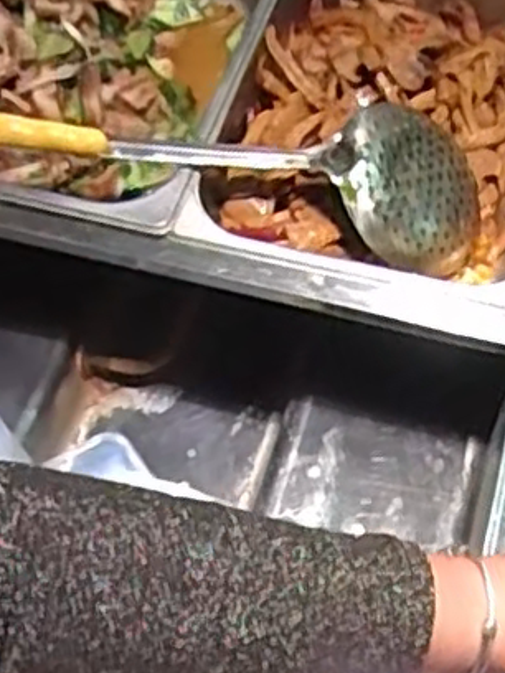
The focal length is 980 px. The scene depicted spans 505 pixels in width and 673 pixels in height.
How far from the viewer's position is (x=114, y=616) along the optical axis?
35.3 centimetres

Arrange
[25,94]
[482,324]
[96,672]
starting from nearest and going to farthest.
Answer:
[96,672], [482,324], [25,94]

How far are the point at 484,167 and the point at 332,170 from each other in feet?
0.46

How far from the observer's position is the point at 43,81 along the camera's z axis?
2.593ft

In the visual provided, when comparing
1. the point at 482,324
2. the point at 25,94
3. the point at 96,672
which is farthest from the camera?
the point at 25,94

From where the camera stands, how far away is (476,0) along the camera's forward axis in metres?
0.80

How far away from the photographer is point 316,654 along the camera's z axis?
37.7 cm

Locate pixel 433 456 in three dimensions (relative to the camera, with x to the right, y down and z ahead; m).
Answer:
(0.139, 0.092, 0.742)

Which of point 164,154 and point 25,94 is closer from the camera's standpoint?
point 164,154

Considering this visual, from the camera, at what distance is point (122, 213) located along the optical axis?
678 millimetres

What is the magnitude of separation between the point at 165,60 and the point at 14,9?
0.13 m

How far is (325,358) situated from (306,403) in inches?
2.15

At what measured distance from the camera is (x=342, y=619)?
1.242ft

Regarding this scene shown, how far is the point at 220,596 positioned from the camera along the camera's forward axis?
1.204 ft

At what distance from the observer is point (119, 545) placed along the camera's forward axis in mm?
359

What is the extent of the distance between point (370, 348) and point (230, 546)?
447mm

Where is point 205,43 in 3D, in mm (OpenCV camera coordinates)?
(-38, -243, 829)

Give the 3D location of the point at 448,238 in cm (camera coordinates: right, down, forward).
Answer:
(14.0, -7.0, 69.5)

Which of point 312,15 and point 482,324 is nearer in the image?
point 482,324

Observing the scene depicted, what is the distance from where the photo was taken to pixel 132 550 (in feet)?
1.18

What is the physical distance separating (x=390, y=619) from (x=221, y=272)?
0.33 m

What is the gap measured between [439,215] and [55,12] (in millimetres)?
353
